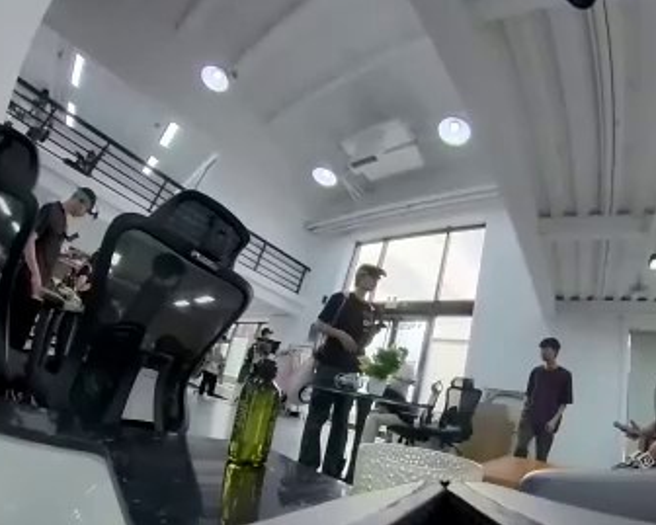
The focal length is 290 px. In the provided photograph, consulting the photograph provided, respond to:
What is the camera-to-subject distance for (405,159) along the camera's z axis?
16.594ft

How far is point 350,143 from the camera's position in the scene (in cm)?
526.1

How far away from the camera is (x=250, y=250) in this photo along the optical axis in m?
6.092

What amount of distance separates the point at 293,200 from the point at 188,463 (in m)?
6.664

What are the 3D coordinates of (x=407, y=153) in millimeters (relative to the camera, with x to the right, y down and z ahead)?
(1221, -1884, 4935)

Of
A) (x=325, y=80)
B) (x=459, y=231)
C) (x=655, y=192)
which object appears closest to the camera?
(x=655, y=192)

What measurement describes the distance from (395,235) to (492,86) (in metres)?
4.757

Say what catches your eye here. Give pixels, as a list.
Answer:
- cup (410, 461)

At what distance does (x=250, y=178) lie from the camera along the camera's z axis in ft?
20.124

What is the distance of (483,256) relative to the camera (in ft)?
15.060

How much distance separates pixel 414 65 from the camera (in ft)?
11.850

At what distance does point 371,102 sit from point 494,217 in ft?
9.265

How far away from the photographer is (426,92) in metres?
3.863

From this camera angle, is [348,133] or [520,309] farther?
[348,133]

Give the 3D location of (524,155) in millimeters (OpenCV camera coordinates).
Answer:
(1310, -856, 1812)

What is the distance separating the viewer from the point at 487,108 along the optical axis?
1.581 m

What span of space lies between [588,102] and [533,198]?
0.846m

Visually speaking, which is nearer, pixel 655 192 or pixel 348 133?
pixel 655 192
